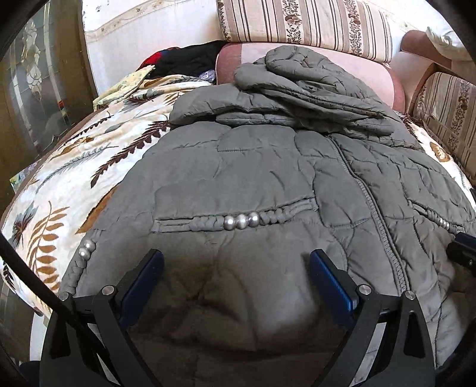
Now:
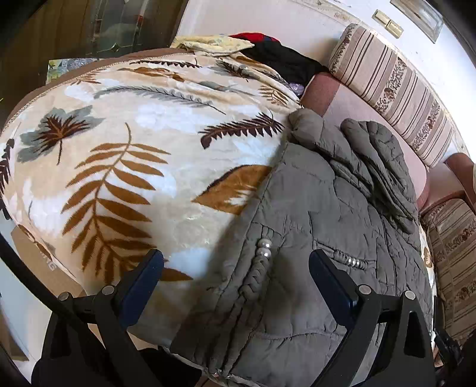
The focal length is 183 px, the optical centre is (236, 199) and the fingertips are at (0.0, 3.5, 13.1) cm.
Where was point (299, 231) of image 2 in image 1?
[132, 218]
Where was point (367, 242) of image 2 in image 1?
[280, 179]
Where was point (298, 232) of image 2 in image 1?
[130, 220]
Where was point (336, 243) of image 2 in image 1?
[193, 208]
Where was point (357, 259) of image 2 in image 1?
[251, 214]
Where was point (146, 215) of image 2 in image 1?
[55, 256]
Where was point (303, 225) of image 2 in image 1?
[142, 209]
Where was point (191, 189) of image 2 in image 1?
[77, 225]
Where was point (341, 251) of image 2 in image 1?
[204, 216]
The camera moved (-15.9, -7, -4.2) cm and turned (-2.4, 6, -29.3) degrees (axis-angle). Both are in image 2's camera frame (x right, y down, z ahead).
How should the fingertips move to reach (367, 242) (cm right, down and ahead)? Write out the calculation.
In image 1: (280, 179)
Lens distortion: too large to triangulate
Estimated depth ≈ 21.0 cm
Right of the camera ≈ 18.9 cm
Down from the camera ≈ 6.3 cm
Offset = (right, down, depth) - fingertips = (18.9, 6.3, 21.0) - (0.0, 3.5, 13.1) = (18.9, 2.8, 7.9) cm
Between the fingers? no
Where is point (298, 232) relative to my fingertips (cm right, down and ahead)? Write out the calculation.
In image 1: (130, 220)
Lens distortion: too large to triangulate
Estimated depth ≈ 16.8 cm
Right of the camera ≈ 6.0 cm
Down from the camera ≈ 3.2 cm
Offset = (right, down, depth) - fingertips = (6.0, 3.2, 16.8) - (0.0, 3.5, 13.1) = (6.0, -0.3, 3.7) cm
Between the fingers? no
